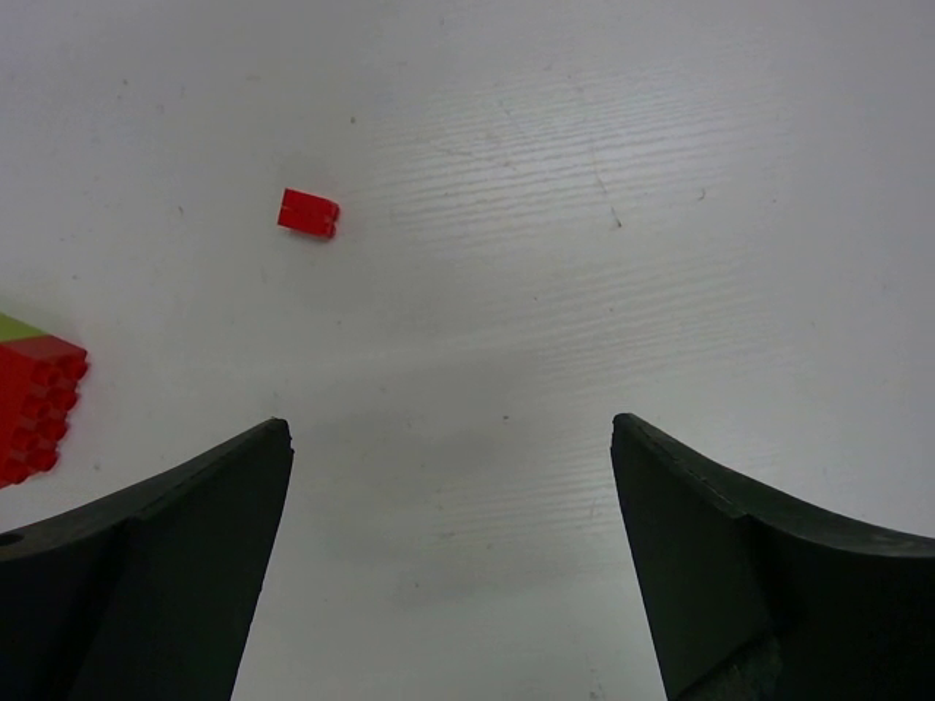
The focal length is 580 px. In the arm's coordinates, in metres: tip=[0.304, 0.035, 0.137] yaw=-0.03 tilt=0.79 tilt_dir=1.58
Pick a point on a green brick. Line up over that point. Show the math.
Green brick: pixel (15, 329)
Going straight down, the gripper lands at: (472, 375)
Gap right in the picture ≈ -0.204 m
Gap up in the picture ≈ 0.024 m
Picture right, in the arm's axes = (cos(yaw), sin(yaw)) = (cos(-0.03), sin(-0.03)) = (1.000, -0.030)
Picture up, in the arm's axes = (-sin(yaw), cos(yaw)) = (0.030, 1.000)
Move = gap right · picture right + gap up · picture up = -0.204 · (1.000, -0.030) + 0.024 · (0.030, 1.000) = (-0.203, 0.030) m
Target = tip + move = (0.304, 0.035) + (-0.203, 0.030) = (0.101, 0.065) m
Distance to move = √((-0.203)² + 0.030²) = 0.205 m
Lined up already (within 0.02 m)? 0.205 ≥ 0.02, so no
